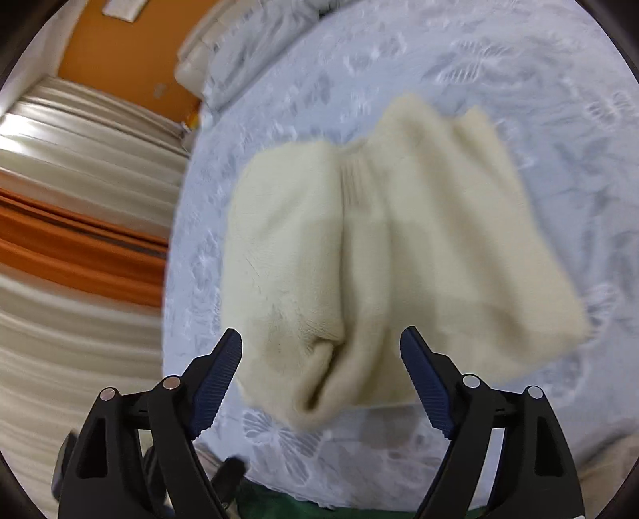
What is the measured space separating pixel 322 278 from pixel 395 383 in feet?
0.292

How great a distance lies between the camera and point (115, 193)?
1129 mm

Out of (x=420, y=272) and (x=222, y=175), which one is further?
(x=222, y=175)

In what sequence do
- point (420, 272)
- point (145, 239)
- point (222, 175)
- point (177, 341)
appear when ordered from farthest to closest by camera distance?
point (145, 239) > point (222, 175) > point (177, 341) > point (420, 272)

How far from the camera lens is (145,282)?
3.815ft

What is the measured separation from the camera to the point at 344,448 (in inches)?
7.29

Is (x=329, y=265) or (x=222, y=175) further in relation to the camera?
(x=222, y=175)

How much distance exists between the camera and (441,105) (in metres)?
0.203

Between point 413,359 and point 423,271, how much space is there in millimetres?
83

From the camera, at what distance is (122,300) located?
1.029m

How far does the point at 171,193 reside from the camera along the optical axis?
1.497 meters

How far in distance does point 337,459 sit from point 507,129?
1.146 feet

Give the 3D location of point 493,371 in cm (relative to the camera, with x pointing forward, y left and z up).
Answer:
(12.1, -11.2, -6.7)

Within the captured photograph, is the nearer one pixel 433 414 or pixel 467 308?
pixel 433 414

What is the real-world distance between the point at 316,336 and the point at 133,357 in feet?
4.352

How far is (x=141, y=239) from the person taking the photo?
3.845 feet

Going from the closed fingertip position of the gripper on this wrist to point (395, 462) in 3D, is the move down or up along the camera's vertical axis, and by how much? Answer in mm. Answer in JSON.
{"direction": "down", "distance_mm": 126}

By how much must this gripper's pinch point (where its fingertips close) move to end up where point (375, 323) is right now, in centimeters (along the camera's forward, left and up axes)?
(1.7, -3.2, 0.3)

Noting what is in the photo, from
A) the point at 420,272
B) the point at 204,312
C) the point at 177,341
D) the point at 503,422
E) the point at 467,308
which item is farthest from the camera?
the point at 177,341

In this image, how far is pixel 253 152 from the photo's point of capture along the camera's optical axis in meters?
0.465

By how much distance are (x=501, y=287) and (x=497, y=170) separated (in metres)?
0.089

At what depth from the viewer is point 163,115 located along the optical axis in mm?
1650

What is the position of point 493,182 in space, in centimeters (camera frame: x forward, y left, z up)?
(14.0, -12.6, 6.3)

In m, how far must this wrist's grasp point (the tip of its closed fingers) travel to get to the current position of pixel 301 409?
0.057

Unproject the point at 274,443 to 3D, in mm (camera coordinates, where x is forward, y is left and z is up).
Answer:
(238, 54, -209)

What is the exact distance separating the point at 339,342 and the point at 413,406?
85 millimetres

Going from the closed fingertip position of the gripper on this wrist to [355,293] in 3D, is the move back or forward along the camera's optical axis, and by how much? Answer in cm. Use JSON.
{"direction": "forward", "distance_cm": 2.6}
